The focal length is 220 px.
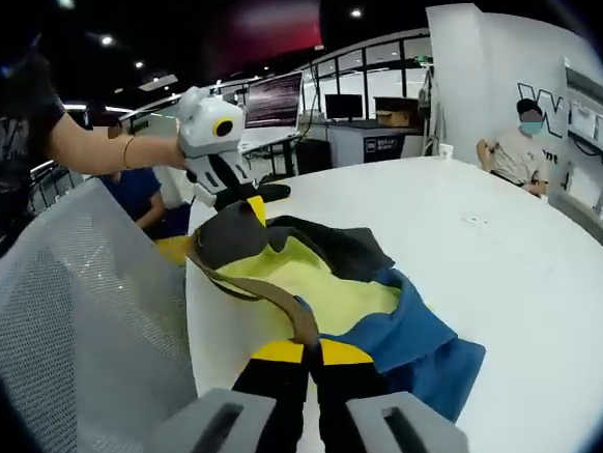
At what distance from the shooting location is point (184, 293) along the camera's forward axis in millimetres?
309

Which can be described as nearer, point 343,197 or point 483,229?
point 483,229

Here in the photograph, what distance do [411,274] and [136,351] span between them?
1.202 ft

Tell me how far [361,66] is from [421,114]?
243.0cm

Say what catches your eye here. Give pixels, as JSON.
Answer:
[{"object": "bracelet", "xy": [126, 151]}, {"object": "seated person", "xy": [521, 151]}]

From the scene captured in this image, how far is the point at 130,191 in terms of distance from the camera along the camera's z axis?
2.450ft

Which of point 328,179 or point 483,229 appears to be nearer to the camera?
point 483,229

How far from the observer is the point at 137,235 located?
11.23 inches

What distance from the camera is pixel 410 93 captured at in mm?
2821

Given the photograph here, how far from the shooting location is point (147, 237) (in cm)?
31.9

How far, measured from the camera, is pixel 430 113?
1.916 metres

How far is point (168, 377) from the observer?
0.524ft

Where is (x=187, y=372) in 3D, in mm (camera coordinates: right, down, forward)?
(-132, 165, 184)

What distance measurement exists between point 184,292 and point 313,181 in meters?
0.478

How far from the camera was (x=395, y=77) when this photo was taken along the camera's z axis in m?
2.944

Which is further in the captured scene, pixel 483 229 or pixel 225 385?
pixel 483 229

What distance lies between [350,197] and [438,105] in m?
2.331

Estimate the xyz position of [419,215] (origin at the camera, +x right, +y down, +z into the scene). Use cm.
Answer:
(25.9, -2.8, 43.5)
